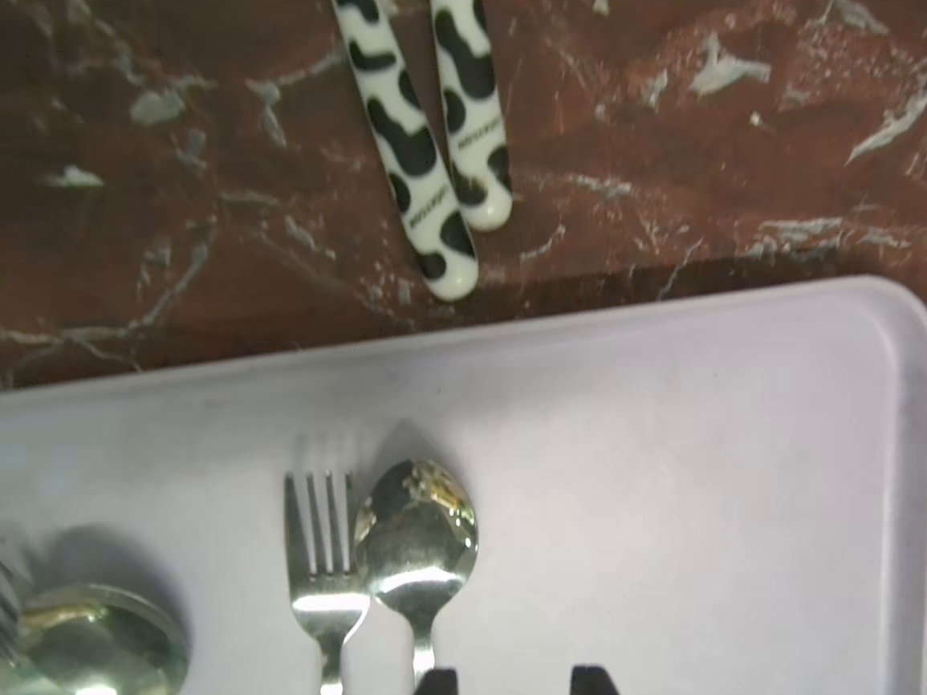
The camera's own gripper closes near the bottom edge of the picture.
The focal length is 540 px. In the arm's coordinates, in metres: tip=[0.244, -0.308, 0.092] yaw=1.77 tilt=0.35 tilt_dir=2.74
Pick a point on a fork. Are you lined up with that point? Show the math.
Fork: pixel (329, 598)
Spot straight below the gripper: (469, 529)
Error right in the image ≈ -0.042 m
Error up in the image ≈ -0.024 m
Image right, in the arm's axes = (cos(yaw), sin(yaw)) = (cos(1.77), sin(1.77)) = (-0.198, 0.980)
Image up, in the arm's axes = (-sin(yaw), cos(yaw)) = (-0.980, -0.198)
Move = error right × image right + error up × image up = -0.042 × (-0.198, 0.980) + (-0.024) × (-0.980, -0.198) = (0.032, -0.036) m
New position = tip + move = (0.244, -0.308) + (0.032, -0.036) = (0.276, -0.344) m
Distance to move = √(0.032² + (-0.036)²) = 0.048 m
Lined up (within 0.02 m)? 0.048 ≥ 0.02, so no
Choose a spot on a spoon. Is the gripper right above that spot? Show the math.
Spoon: pixel (414, 528)
Spot straight below the gripper: (469, 529)
Error right in the image ≈ -0.016 m
Error up in the image ≈ 0.002 m
Image right, in the arm's axes = (cos(yaw), sin(yaw)) = (cos(1.77), sin(1.77)) = (-0.198, 0.980)
Image up, in the arm's axes = (-sin(yaw), cos(yaw)) = (-0.980, -0.198)
Move = error right × image right + error up × image up = -0.016 × (-0.198, 0.980) + 0.002 × (-0.980, -0.198) = (0.001, -0.016) m
New position = tip + move = (0.244, -0.308) + (0.001, -0.016) = (0.245, -0.324) m
Distance to move = √(0.001² + (-0.016)²) = 0.016 m
Lined up (within 0.02 m)? 0.016 < 0.02, so yes
